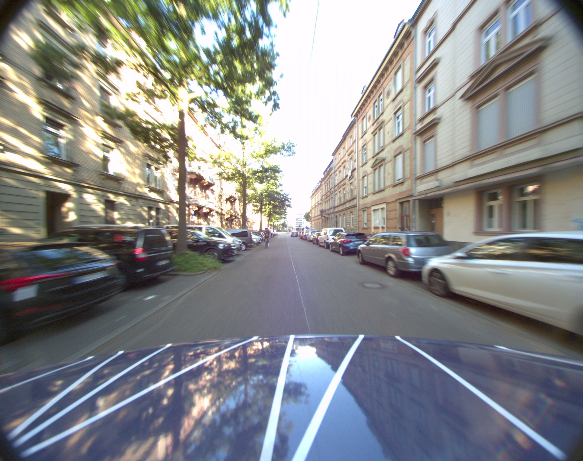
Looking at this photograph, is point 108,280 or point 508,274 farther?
point 108,280

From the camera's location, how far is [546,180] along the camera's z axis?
689 centimetres

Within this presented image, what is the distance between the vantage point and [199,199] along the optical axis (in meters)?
24.3

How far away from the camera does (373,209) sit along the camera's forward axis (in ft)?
66.0

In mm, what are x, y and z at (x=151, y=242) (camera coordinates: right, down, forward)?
(-4010, 267, 5834)

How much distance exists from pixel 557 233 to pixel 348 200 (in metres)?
21.3

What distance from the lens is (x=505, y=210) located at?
26.8ft

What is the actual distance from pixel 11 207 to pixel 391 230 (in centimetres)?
2151

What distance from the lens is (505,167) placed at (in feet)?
25.9

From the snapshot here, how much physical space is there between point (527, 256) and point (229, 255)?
956 centimetres

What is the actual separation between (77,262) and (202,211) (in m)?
23.3

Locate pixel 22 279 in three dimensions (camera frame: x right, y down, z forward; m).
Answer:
(-3.68, 0.63, 2.79)

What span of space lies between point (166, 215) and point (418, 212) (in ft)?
68.0

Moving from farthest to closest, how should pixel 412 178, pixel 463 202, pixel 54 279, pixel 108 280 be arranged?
pixel 412 178 → pixel 463 202 → pixel 108 280 → pixel 54 279

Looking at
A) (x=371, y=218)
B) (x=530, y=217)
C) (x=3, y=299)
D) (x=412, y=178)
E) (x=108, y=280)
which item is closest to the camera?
(x=3, y=299)

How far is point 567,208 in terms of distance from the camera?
6402mm

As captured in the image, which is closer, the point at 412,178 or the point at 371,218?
the point at 412,178

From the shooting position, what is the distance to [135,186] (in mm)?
15220

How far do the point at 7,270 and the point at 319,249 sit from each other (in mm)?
16827

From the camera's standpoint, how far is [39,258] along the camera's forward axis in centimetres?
323

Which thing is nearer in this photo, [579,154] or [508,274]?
[508,274]

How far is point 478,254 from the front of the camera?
3853 mm

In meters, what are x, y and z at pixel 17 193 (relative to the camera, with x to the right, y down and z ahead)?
(-11.48, -1.65, 8.54)
